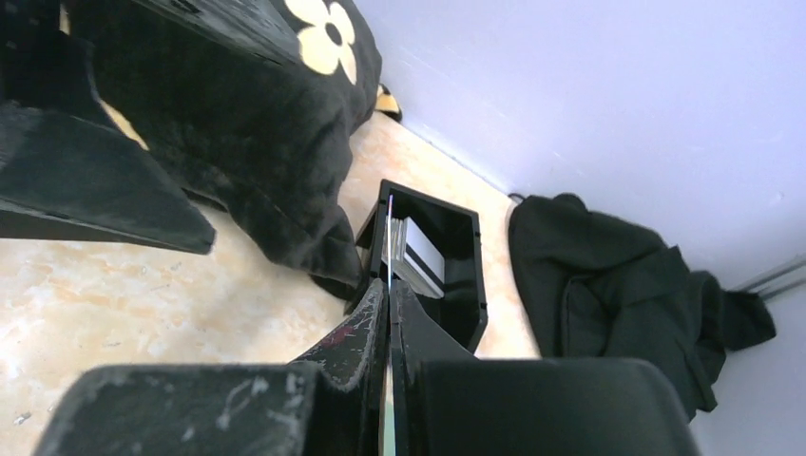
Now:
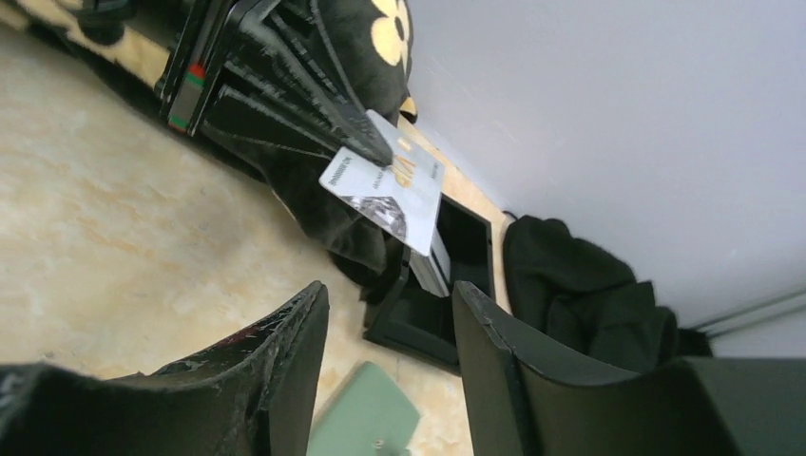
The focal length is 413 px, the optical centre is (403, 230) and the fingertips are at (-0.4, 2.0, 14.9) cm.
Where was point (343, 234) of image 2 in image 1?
[312, 252]
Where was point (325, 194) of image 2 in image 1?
[281, 217]
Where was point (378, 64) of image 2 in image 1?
[309, 76]
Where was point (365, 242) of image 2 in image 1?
[335, 257]
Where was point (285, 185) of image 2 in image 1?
[242, 215]
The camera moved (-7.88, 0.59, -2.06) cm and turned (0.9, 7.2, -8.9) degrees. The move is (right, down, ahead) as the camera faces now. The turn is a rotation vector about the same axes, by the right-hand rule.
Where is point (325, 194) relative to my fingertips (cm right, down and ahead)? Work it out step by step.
Same point in image 1: (281, 217)
Lens distortion: small
Corrected for the turn = (281, 217) rotated by (-0.9, -7.2, 8.9) degrees = (226, 199)
Disparity in x = 226 - 325 = -99 px
Pixels from centre = 226 - 403 = -177 px
Depth = (focal length × move right - pixels from centre × move ahead) / disparity = (413 × (-7.88) - (-177) × (-2.06)) / (-99) = (-3254.44 - 364.62) / (-99) = -3619.06 / (-99) = 36.6 cm
Right of the camera = (x - centre x) × depth / focal length = (325 - 403) × 36.6 / 413 = -6.9 cm
Down from the camera = (y - centre y) × depth / focal length = (194 - 230) × 36.6 / 413 = -3.2 cm
From the fingertips = (right, down, depth) - fingertips = (-6.9, -3.2, 36.6) - (-0.4, 2.0, 14.9) = (-6.5, -5.2, 21.7) cm
Between the fingers? no
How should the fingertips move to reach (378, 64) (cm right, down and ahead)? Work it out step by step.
Same point in image 1: (309, 76)
Lens distortion: small
Corrected for the turn = (309, 76) rotated by (-0.9, -7.2, 8.9) degrees = (279, 61)
Disparity in x = 279 - 378 = -99 px
Pixels from centre = 279 - 403 = -124 px
Depth = (focal length × move right - pixels from centre × move ahead) / disparity = (413 × (-7.88) - (-124) × (-2.06)) / (-99) = (-3254.44 - 255.44) / (-99) = -3509.88 / (-99) = 35.5 cm
Right of the camera ≈ -2.1 cm
Down from the camera ≈ -14.4 cm
From the fingertips = (right, down, depth) - fingertips = (-2.1, -14.4, 35.5) - (-0.4, 2.0, 14.9) = (-1.7, -16.4, 20.6) cm
Between the fingers? no
